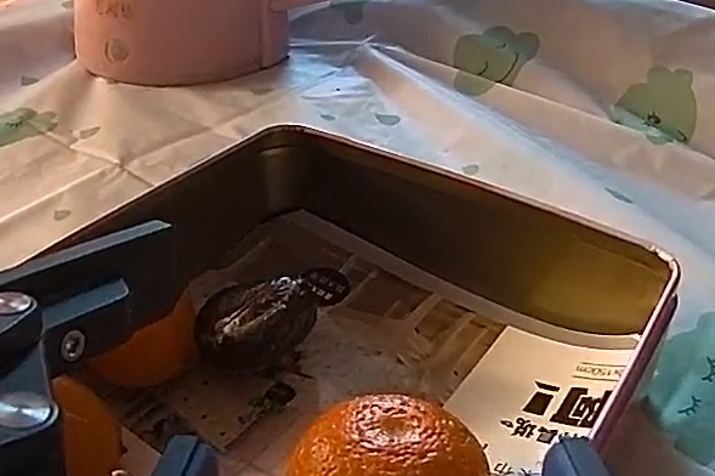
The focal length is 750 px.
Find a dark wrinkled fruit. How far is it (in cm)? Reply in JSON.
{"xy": [248, 323], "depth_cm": 19.8}
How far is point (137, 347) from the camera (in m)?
0.195
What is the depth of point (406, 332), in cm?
23.7
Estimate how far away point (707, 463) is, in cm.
19.4
